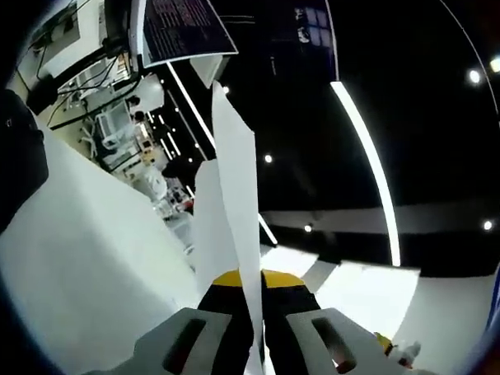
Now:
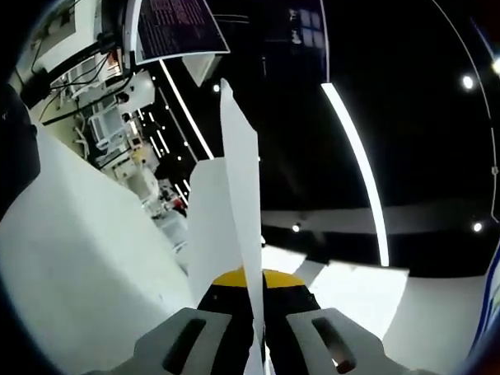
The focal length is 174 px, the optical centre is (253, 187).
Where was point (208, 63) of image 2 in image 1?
[217, 64]
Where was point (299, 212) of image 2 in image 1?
[311, 212]
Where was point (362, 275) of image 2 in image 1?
[373, 275]
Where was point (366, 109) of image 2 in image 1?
[376, 107]
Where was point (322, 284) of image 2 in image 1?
[333, 284]
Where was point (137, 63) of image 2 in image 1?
[144, 66]
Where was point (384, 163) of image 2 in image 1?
[395, 162]
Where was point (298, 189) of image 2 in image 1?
[310, 190]
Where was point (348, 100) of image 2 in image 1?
[358, 99]
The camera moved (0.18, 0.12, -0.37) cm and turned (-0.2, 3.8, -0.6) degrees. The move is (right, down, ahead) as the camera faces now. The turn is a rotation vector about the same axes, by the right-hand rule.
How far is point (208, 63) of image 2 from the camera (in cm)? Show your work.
Match in image 1: (217, 64)
Lens distortion: too large to triangulate
Estimated depth ≈ 221.4 cm
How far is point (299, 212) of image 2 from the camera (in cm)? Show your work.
Match in image 1: (311, 212)
Lens distortion: small
Corrected for the turn = (311, 212) rotated by (0.2, -3.8, 0.6) degrees = (298, 211)
Shift in x = 298 - 299 = -1 px, too small to triangulate
Estimated depth ≈ 329.2 cm
